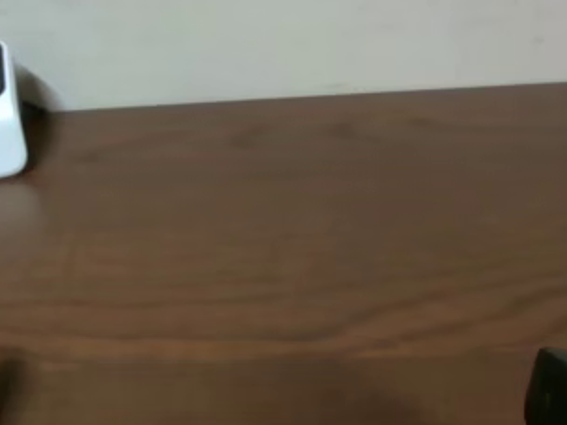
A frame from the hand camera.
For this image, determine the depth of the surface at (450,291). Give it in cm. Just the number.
35.9
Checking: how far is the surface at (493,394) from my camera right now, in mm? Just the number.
299
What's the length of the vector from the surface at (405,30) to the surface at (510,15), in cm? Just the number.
9.3
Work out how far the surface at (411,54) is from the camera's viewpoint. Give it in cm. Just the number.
57.9
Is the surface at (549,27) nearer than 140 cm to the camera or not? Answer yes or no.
yes
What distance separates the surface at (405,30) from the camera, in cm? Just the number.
56.5
